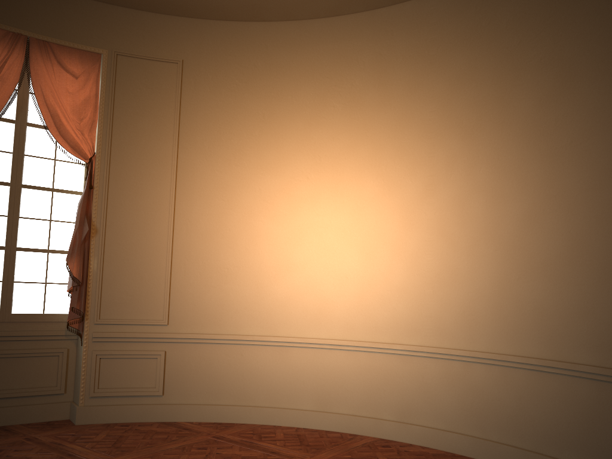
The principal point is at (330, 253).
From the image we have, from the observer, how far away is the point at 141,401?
534 centimetres

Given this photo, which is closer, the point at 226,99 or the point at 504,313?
the point at 504,313

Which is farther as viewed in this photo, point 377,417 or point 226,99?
point 226,99

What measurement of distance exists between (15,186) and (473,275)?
14.5 ft

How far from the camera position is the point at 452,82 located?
16.1 feet

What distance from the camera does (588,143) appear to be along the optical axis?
3888 millimetres

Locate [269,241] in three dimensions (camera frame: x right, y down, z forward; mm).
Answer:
(-634, -134, 5540)

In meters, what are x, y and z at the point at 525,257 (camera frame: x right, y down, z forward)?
(1.57, 0.03, 4.28)

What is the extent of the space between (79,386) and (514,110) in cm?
480

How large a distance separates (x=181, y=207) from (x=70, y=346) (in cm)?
179

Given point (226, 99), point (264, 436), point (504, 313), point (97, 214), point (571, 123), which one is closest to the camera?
point (571, 123)

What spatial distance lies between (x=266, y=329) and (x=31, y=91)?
335 cm

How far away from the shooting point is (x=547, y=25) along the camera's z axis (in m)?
4.26

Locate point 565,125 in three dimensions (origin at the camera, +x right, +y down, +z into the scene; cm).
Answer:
(180, -98, 407)

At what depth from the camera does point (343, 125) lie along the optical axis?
17.9 ft

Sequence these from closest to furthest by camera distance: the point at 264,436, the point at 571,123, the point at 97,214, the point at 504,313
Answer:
the point at 571,123 → the point at 504,313 → the point at 264,436 → the point at 97,214

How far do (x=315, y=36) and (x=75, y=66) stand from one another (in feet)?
8.08

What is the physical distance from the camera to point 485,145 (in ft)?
15.2

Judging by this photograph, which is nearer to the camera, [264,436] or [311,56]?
[264,436]

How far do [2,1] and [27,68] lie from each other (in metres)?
0.61

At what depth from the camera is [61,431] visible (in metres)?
4.86

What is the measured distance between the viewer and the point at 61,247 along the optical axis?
5377 millimetres

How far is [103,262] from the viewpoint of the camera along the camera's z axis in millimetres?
5322
